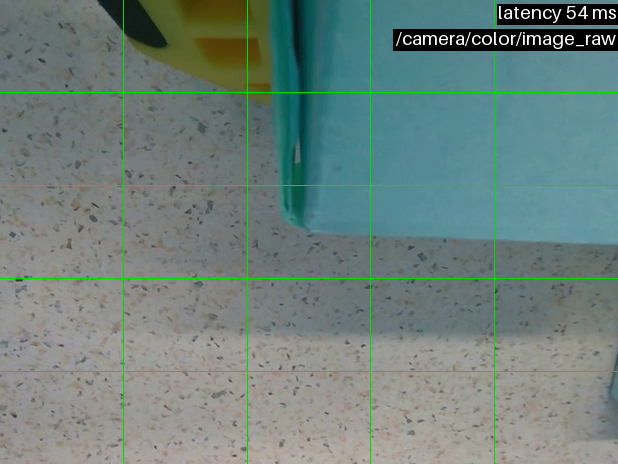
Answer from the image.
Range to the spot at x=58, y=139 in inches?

5.7 in.

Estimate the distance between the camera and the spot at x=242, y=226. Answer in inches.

6.4 in.

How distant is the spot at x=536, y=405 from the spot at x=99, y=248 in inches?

9.6 in.

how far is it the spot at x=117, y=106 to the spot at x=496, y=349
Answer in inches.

8.3 in.

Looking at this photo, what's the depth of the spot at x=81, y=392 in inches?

7.1 in.

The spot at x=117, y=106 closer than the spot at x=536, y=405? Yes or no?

Yes.

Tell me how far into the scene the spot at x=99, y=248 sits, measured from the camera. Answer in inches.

6.3 in.

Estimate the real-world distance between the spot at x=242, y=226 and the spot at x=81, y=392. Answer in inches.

4.5 in.

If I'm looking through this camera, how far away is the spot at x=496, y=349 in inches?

7.8 in.

